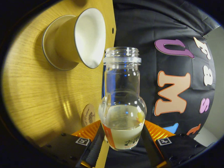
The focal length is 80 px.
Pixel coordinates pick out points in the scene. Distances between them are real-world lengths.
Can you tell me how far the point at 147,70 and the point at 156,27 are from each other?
54.0cm

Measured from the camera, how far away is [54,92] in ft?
0.41

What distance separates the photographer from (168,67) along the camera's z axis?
50.0 cm

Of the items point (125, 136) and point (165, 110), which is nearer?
point (125, 136)

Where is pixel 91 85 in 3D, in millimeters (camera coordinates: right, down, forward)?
(-73, 7, 287)

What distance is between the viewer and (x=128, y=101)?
0.08 metres

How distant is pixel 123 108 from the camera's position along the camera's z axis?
0.254 ft

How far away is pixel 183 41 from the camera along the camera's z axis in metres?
0.45

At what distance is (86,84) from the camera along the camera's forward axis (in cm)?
25.0

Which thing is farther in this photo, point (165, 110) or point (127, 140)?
point (165, 110)

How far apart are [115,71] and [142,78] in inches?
20.23

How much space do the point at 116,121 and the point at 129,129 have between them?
19 millimetres

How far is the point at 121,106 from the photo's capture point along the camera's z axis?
78mm

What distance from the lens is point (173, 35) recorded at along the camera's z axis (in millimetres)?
473

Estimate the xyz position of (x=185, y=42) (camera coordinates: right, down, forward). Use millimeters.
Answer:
(716, -495, 444)

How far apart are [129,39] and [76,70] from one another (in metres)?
0.58

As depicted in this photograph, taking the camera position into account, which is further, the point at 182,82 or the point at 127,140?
the point at 182,82
